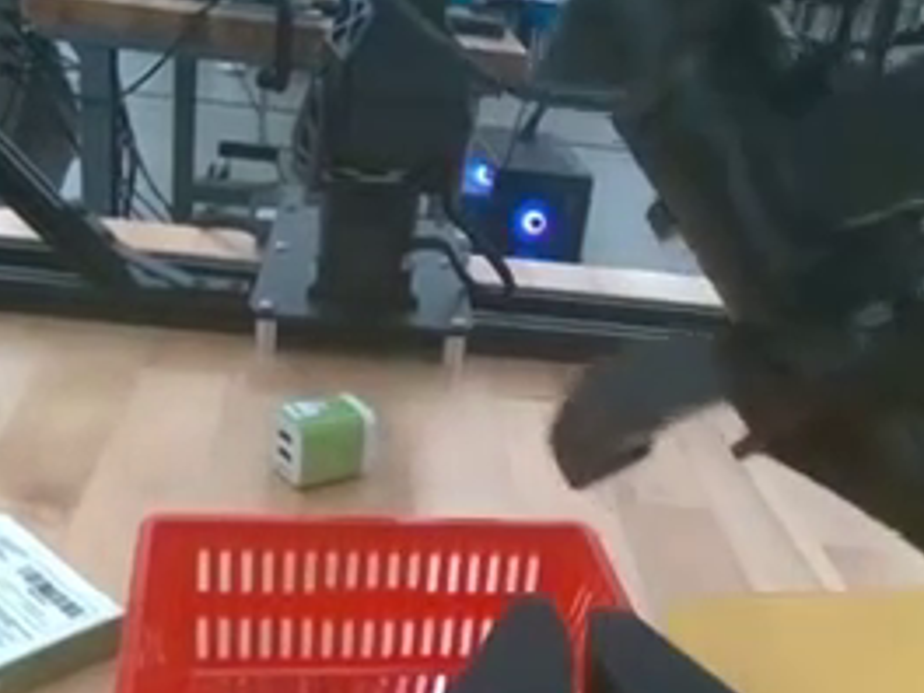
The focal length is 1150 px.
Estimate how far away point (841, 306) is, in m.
0.311
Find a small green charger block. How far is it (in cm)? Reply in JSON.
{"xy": [327, 425], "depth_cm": 50.6}
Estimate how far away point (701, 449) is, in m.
0.610
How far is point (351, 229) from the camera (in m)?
0.646
